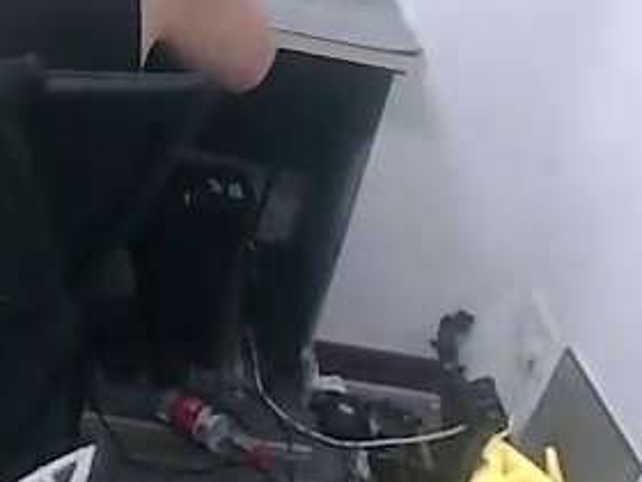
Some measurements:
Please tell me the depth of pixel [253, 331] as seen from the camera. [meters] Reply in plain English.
Relative to the camera, pixel [253, 331] sits at a depth of 1.824 meters.
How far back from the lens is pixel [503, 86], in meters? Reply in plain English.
The distance between the lens and pixel [503, 86] is 1.597 meters.
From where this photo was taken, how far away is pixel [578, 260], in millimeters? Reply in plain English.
Pixel [578, 260] appears at a camera distance of 1469 millimeters.
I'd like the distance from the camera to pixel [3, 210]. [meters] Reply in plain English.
Pixel [3, 210] sits 0.652 meters from the camera.
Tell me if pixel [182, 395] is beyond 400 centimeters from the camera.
nope
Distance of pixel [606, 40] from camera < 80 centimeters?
nope
